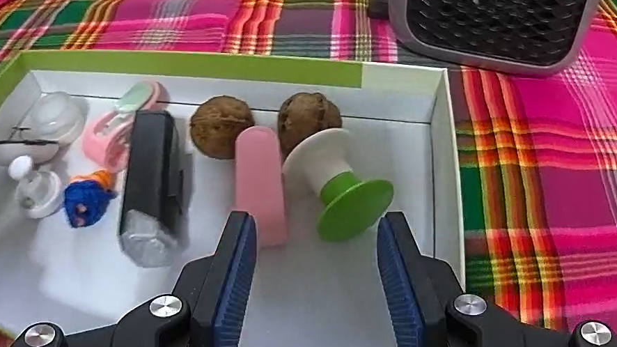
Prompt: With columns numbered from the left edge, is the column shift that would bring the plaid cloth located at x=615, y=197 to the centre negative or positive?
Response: negative

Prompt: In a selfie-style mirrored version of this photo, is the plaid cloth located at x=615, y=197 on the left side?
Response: yes

